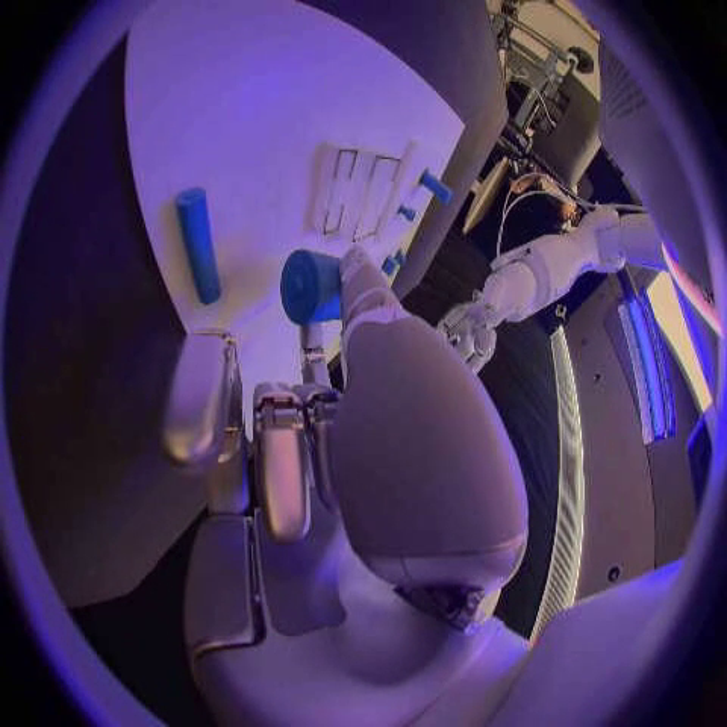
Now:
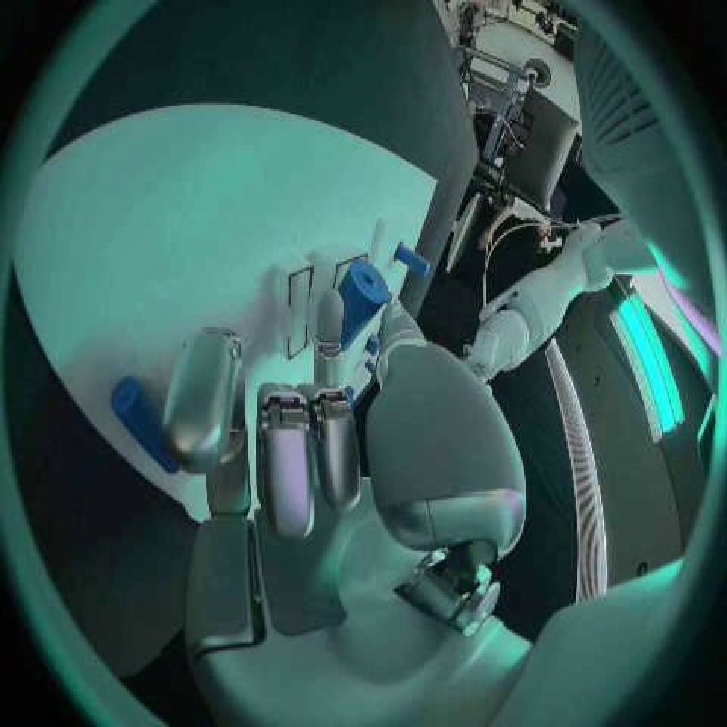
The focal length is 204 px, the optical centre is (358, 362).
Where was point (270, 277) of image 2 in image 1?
[319, 151]
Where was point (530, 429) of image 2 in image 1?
[526, 405]
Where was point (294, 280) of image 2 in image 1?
[342, 156]
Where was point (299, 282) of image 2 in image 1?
[344, 160]
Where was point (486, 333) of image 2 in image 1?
[496, 281]
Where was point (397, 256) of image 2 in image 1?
[423, 181]
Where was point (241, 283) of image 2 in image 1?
[299, 147]
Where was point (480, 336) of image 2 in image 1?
[490, 282]
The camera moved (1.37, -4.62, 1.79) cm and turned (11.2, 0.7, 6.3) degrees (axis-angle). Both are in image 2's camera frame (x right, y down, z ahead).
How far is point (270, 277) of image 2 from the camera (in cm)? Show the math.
In image 1: (319, 151)
Lens distortion: too large to triangulate
Depth by eye: about 10.8 cm
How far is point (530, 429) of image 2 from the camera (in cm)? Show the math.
In image 1: (526, 405)
Lens distortion: too large to triangulate
Depth by eye: about 123.5 cm
